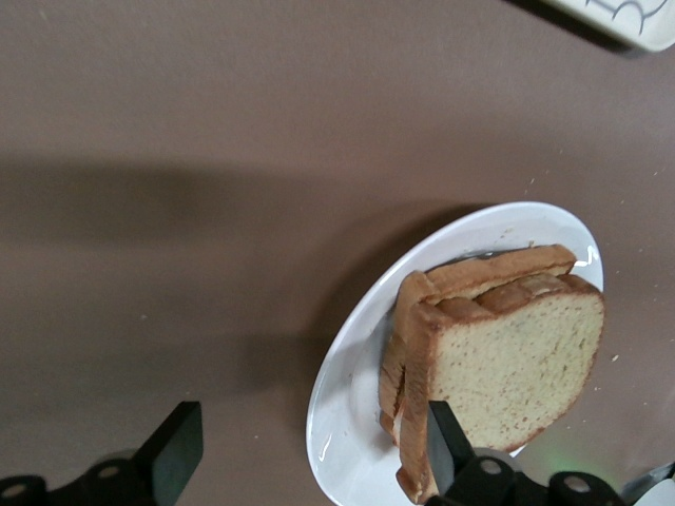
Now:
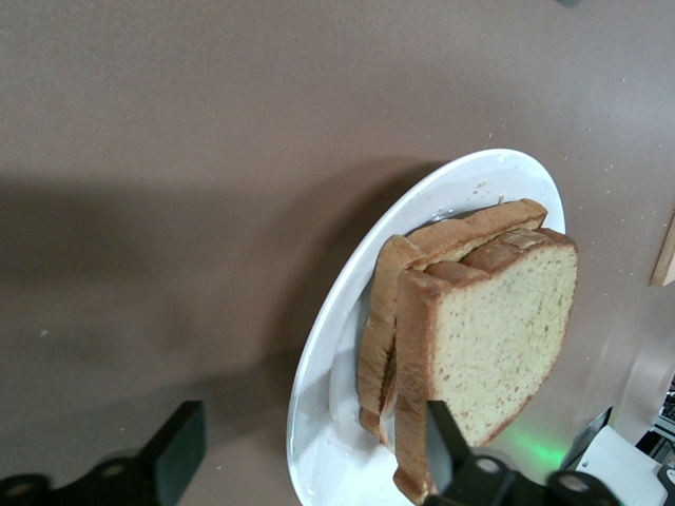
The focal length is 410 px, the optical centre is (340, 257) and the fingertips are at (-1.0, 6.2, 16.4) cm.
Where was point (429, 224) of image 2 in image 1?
[455, 261]
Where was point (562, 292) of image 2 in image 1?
[585, 336]
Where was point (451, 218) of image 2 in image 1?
[478, 258]
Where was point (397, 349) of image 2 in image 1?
[406, 367]
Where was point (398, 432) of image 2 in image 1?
[402, 437]
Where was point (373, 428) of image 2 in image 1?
[389, 429]
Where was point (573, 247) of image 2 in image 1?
[597, 296]
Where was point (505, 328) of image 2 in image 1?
[513, 363]
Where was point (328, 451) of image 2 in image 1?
[345, 435]
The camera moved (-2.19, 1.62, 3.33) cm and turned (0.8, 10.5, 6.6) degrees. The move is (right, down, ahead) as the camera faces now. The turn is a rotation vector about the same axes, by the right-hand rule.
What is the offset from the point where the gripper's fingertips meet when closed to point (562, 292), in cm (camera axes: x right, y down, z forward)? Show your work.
In image 1: (585, 336)
Lens distortion: small
Without the rotation = (585, 336) rotated by (-0.8, -10.5, -6.6) degrees = (500, 313)
Shift in x = 500 - 562 = -62 px
Pixels from centre = 500 - 340 = 160 px
Depth = (focal length × move right - pixels from centre × move ahead) / shift = (410 × (-2.19) - 160 × 3.33) / (-62) = (-897.9 - 532.8) / (-62) = -1430.7 / (-62) = 23.1 cm
Right of the camera = (x - centre x) × depth / focal length = (562 - 340) × 23.1 / 410 = 12.5 cm
Down from the camera = (y - centre y) × depth / focal length = (292 - 257) × 23.1 / 410 = 2.0 cm
From the fingertips = (right, down, depth) - fingertips = (12.5, 2.0, 23.1) - (-1.0, 6.2, 16.4) = (13.5, -4.2, 6.7) cm
Between the fingers? no
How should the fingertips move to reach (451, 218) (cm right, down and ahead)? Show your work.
In image 1: (478, 258)
Lens distortion: small
Without the rotation = (478, 258) rotated by (-0.8, -10.5, -6.6) degrees = (398, 253)
Shift in x = 398 - 451 = -53 px
Pixels from centre = 398 - 340 = 58 px
Depth = (focal length × move right - pixels from centre × move ahead) / shift = (410 × (-2.19) - 58 × 3.33) / (-53) = (-897.9 - 193.14) / (-53) = -1091.04 / (-53) = 20.6 cm
Right of the camera = (x - centre x) × depth / focal length = (451 - 340) × 20.6 / 410 = 5.6 cm
Down from the camera = (y - centre y) × depth / focal length = (218 - 257) × 20.6 / 410 = -2.0 cm
From the fingertips = (right, down, depth) - fingertips = (5.6, -2.0, 20.6) - (-1.0, 6.2, 16.4) = (6.6, -8.2, 4.2) cm
Between the fingers? no
